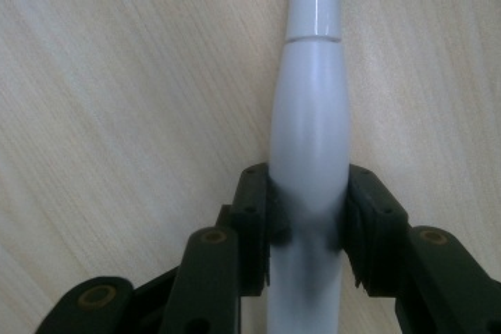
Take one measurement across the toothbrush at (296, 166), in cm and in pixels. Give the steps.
Actual size ≈ 2.2 cm
Edges: (269, 165), (348, 169)
Size in pixels = sqrt((348 - 269)^2 + (169 - 165)^2) = 79 px
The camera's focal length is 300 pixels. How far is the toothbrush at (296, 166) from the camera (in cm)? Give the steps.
Distance from the camera = focal length * actual size / size in pixels = 300 * 2.2 / 79 = 8.4 cm
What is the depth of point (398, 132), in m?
0.109
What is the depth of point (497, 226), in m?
0.118
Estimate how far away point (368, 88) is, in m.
0.104
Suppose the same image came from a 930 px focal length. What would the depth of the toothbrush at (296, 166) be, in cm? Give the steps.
Distance from the camera = focal length * actual size / size in pixels = 930 * 2.2 / 79 = 25.9 cm
